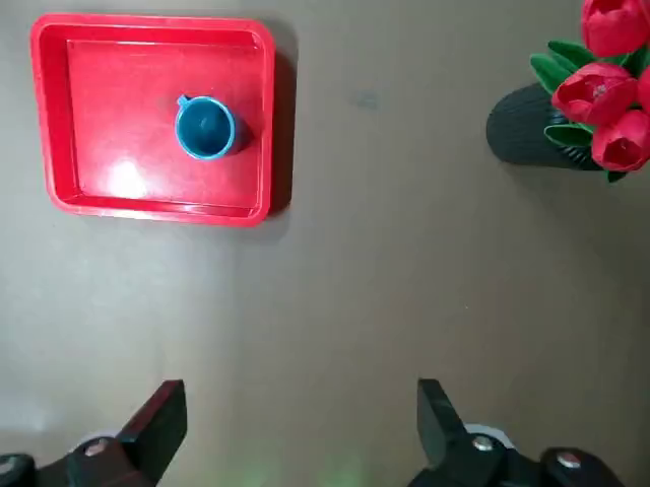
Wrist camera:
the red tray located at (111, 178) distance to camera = 58.1 cm
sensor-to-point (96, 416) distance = 68.3 cm
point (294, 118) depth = 53.6 cm
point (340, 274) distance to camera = 57.9 cm
